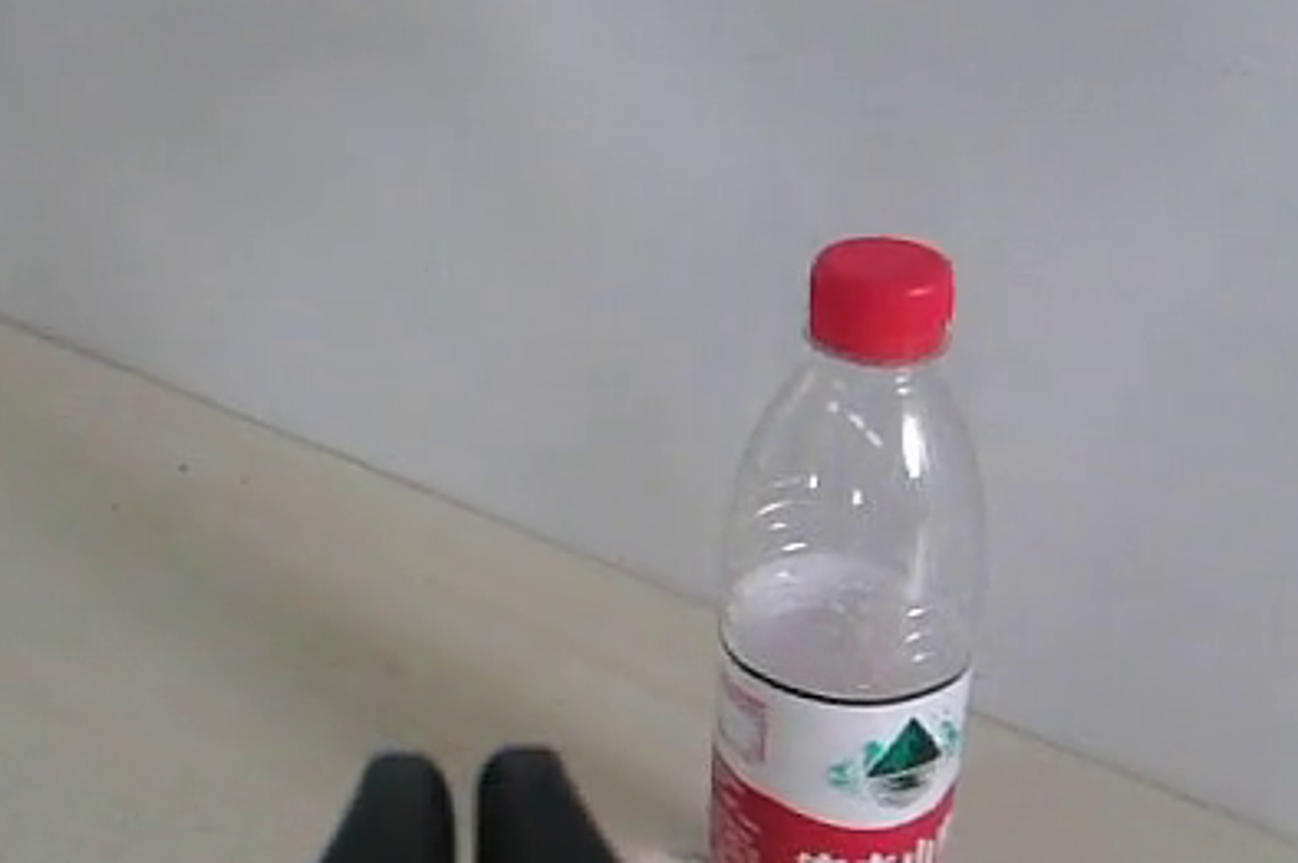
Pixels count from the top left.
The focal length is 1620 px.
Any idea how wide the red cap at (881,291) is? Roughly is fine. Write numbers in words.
three centimetres
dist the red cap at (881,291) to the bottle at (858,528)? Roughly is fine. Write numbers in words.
six centimetres
